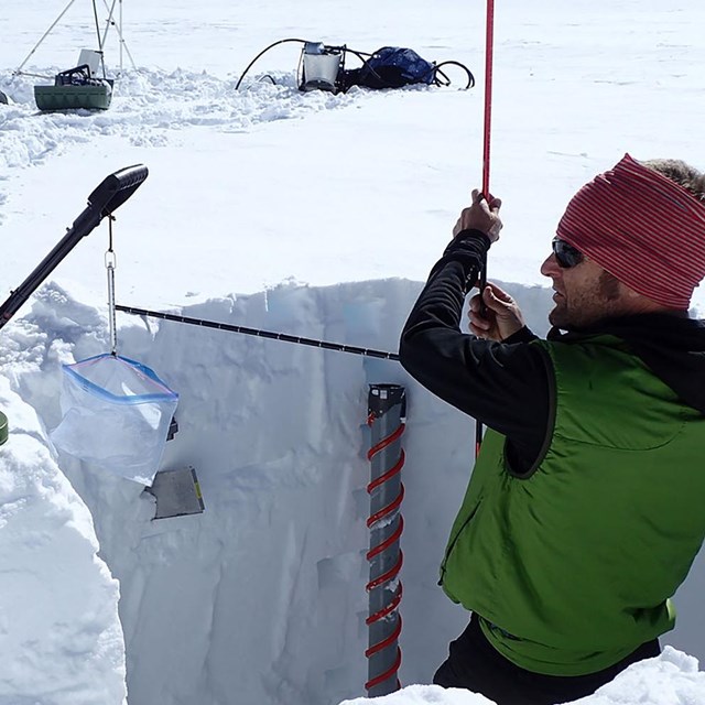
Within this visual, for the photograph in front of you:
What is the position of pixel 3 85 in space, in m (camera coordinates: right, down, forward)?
(-3.81, -2.92, 9.81)

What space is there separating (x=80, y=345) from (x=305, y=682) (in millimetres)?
1523

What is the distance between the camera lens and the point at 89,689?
5.62 ft

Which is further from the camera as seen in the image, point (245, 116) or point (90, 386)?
point (245, 116)

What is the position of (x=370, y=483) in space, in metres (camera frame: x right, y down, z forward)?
(0.07, 0.48, 3.29)

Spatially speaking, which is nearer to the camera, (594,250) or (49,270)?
(594,250)

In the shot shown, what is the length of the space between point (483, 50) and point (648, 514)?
14.1 meters

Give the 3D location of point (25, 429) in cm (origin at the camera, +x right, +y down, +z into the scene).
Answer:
(-75, 18, 206)

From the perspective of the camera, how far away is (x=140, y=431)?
229 centimetres

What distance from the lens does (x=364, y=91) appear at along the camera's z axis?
981 centimetres

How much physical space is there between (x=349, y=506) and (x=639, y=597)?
1.82 m

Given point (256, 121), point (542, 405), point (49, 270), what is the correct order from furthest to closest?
point (256, 121)
point (49, 270)
point (542, 405)

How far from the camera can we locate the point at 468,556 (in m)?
1.78

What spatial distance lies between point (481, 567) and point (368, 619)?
5.44ft

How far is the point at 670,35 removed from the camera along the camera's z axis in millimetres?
16016

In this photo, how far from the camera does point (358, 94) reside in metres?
9.69

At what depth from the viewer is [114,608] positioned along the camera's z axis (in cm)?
183

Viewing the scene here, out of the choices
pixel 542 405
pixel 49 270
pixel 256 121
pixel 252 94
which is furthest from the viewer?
pixel 252 94

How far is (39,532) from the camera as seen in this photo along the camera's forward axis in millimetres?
1771

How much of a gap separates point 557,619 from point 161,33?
19.2m

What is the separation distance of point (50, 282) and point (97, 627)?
62.3 inches

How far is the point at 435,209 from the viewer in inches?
191

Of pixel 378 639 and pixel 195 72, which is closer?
pixel 378 639
